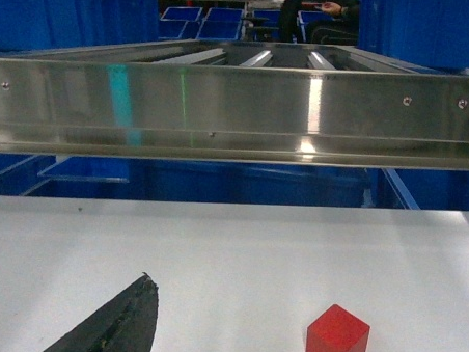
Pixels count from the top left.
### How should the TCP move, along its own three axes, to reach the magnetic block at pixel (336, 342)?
Right by 2.2 cm / down by 17.7 cm / forward by 13.7 cm.

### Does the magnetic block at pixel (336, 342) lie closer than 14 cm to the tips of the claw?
No.

